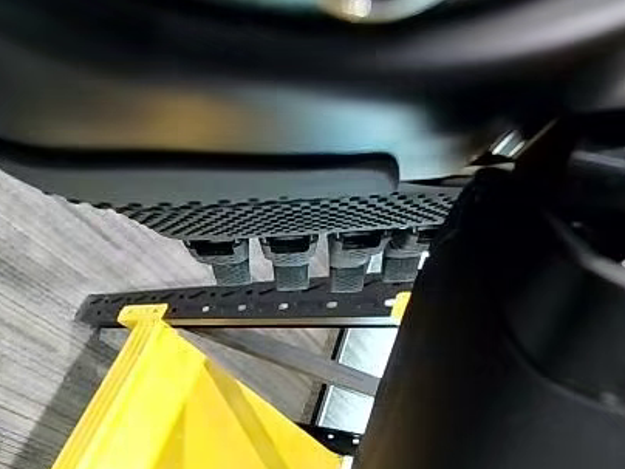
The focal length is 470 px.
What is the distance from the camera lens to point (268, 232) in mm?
99

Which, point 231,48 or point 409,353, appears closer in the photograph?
point 231,48

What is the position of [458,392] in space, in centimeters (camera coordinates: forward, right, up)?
(5.8, 1.8, -2.0)

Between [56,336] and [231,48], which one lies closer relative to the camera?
[231,48]

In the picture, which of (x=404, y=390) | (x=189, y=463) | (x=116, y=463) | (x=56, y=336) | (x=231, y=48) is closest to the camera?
(x=231, y=48)

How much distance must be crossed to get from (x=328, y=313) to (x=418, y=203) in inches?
14.56

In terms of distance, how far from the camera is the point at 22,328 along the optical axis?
2.029 ft

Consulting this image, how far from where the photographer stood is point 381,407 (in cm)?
7.8

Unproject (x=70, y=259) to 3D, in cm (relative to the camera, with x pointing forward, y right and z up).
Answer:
(67.9, -35.6, -3.8)

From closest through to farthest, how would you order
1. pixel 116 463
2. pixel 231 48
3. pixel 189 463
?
pixel 231 48 < pixel 116 463 < pixel 189 463

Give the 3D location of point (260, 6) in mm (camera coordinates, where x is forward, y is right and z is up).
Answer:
(44, -5, 20)

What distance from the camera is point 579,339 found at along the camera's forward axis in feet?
0.158

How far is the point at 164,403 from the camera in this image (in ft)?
1.819

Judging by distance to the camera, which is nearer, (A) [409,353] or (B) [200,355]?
(A) [409,353]

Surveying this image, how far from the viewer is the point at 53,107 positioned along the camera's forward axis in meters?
0.052

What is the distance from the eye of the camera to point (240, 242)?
119mm

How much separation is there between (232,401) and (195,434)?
0.224 feet

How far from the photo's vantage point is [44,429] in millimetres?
631

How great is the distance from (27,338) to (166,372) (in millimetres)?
222

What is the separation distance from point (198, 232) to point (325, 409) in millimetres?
1022

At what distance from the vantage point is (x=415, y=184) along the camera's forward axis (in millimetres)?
65

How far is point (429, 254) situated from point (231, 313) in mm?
449
